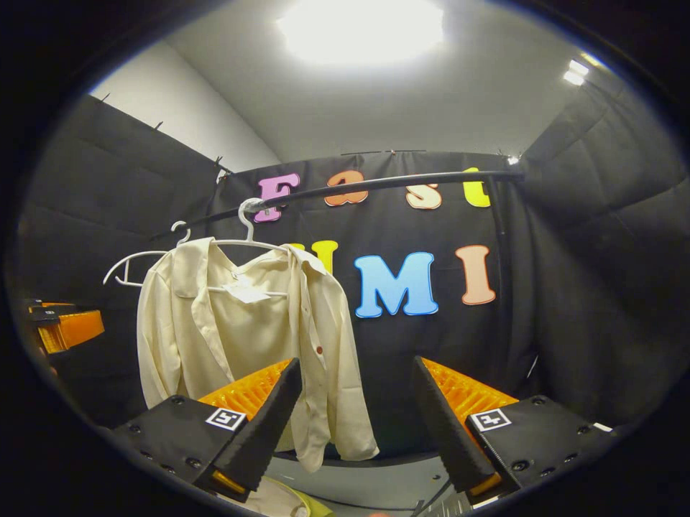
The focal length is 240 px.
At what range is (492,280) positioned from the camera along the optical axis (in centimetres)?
84.4

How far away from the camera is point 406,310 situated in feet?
2.966

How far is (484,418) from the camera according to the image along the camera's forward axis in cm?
5.7

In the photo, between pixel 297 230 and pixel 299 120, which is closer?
pixel 297 230

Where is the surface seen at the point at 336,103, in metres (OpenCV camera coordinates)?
(-0.127, -1.958, 2.012)

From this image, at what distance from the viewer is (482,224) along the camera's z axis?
922mm

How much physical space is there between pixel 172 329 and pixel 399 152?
1.366 m

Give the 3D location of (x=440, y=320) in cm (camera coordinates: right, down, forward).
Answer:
(39.5, 29.2, 86.4)

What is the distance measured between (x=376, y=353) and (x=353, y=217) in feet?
2.377

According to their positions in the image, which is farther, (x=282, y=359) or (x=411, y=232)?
(x=411, y=232)

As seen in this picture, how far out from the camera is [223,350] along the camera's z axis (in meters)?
0.311

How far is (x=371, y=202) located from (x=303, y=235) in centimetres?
39.5

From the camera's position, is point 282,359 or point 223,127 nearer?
point 282,359

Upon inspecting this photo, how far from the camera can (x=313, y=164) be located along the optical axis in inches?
50.83

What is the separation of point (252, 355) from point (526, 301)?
1.019 meters

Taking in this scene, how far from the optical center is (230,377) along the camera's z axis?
11.50 inches

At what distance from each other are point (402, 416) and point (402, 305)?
598mm

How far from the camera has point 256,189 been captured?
4.233 ft

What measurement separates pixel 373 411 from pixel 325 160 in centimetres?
153.8

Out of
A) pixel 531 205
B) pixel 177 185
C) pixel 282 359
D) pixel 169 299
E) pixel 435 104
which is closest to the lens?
pixel 169 299

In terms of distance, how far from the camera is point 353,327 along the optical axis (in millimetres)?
945

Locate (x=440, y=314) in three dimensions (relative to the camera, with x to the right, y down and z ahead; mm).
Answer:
(393, 265, 870)

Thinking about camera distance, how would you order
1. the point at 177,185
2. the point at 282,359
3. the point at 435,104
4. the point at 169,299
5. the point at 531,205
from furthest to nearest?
the point at 435,104
the point at 177,185
the point at 531,205
the point at 282,359
the point at 169,299
